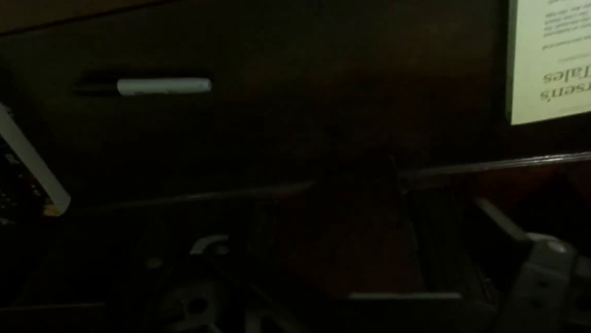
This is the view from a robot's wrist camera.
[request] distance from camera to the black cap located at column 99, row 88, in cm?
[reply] 36.7 cm
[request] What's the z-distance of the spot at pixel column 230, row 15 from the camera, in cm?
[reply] 33.3 cm
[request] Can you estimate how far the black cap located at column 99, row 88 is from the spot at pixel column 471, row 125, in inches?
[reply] 14.6 in
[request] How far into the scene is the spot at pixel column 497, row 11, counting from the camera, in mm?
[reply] 318 mm
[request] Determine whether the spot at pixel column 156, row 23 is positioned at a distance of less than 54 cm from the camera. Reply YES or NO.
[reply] YES
